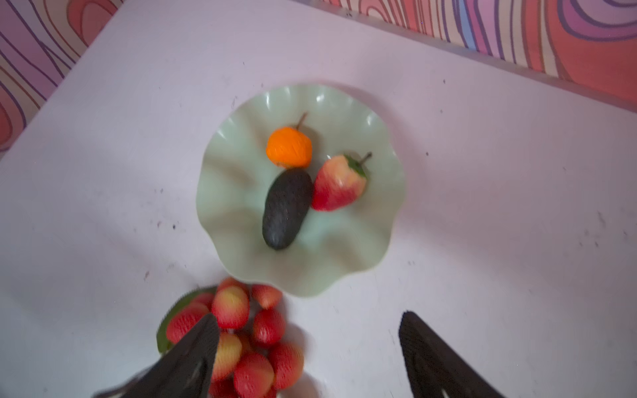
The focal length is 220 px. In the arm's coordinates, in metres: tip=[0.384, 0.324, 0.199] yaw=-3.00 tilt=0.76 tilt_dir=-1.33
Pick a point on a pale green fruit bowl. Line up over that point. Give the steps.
Pale green fruit bowl: pixel (341, 242)
Going straight down, the gripper lands at: (317, 292)
Offset right in the image ≈ 0.028 m
Offset up in the image ≈ 0.048 m
Image right, in the arm's axes = (cos(yaw), sin(yaw)) = (cos(-3.00), sin(-3.00)) = (-0.990, -0.141)
Image up, in the arm's axes = (-sin(yaw), cos(yaw)) = (0.141, -0.990)
Move = offset right × image right + offset up × image up = 0.028 × (-0.990, -0.141) + 0.048 × (0.141, -0.990) = (-0.021, -0.051) m
New position = tip + move = (0.384, 0.324) + (-0.021, -0.051) = (0.363, 0.273) m
Distance to move = √((-0.021)² + (-0.051)²) = 0.055 m
Already lined up (within 0.02 m)? 0.055 ≥ 0.02, so no
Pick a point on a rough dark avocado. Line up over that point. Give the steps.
Rough dark avocado: pixel (288, 201)
Going straight down, the gripper lands at: (317, 292)
Offset right in the image ≈ -0.031 m
Offset up in the image ≈ 0.088 m
Image right, in the arm's axes = (cos(yaw), sin(yaw)) = (cos(-3.00), sin(-3.00)) = (-0.990, -0.141)
Image up, in the arm's axes = (-sin(yaw), cos(yaw)) = (0.141, -0.990)
Move = offset right × image right + offset up × image up = -0.031 × (-0.990, -0.141) + 0.088 × (0.141, -0.990) = (0.043, -0.083) m
New position = tip + move = (0.384, 0.324) + (0.043, -0.083) = (0.427, 0.241) m
Distance to move = √(0.043² + (-0.083)²) = 0.093 m
Already lined up (within 0.02 m)? 0.093 ≥ 0.02, so no
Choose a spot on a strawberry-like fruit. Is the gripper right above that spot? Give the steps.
Strawberry-like fruit: pixel (341, 178)
Going straight down, the gripper lands at: (317, 292)
Offset right in the image ≈ 0.029 m
Offset up in the image ≈ 0.110 m
Image right, in the arm's axes = (cos(yaw), sin(yaw)) = (cos(-3.00), sin(-3.00)) = (-0.990, -0.141)
Image up, in the arm's axes = (-sin(yaw), cos(yaw)) = (0.141, -0.990)
Move = offset right × image right + offset up × image up = 0.029 × (-0.990, -0.141) + 0.110 × (0.141, -0.990) = (-0.013, -0.113) m
New position = tip + move = (0.384, 0.324) + (-0.013, -0.113) = (0.371, 0.211) m
Distance to move = √((-0.013)² + (-0.113)²) = 0.114 m
Lined up (within 0.02 m)? 0.114 ≥ 0.02, so no
